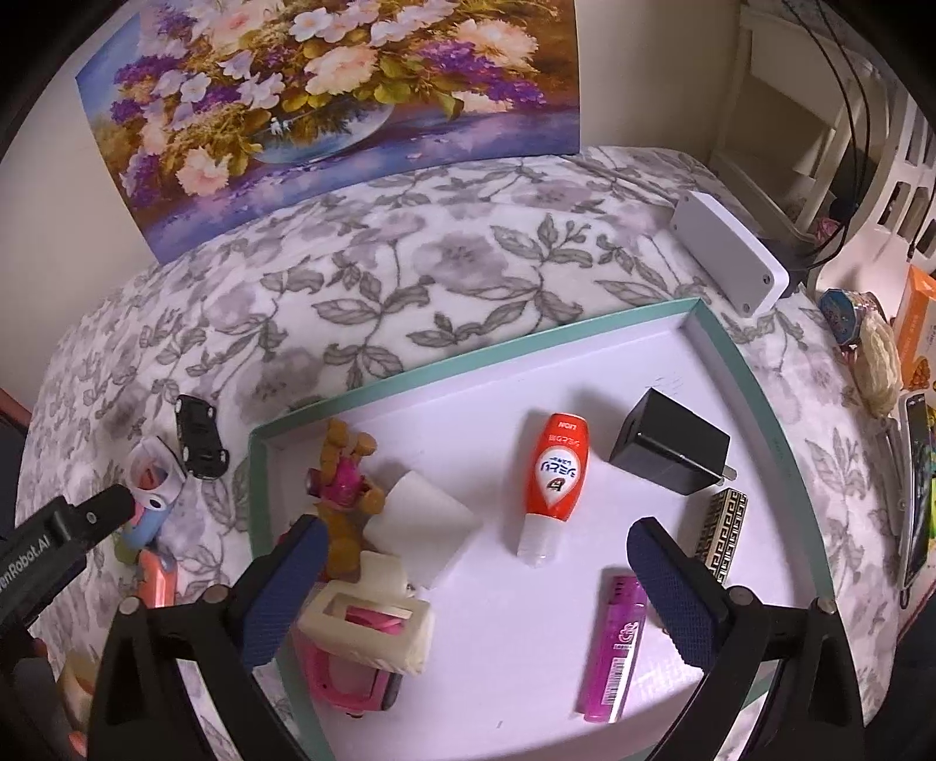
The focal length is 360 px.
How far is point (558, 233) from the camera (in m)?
0.264
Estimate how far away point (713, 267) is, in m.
0.232
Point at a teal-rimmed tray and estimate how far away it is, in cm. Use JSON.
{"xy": [468, 357], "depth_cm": 19.0}
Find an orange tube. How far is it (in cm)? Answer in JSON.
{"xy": [559, 469], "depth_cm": 16.6}
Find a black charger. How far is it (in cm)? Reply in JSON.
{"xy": [667, 448], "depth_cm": 14.5}
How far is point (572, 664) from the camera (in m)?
0.143
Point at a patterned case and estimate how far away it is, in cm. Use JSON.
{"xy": [726, 533], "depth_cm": 14.1}
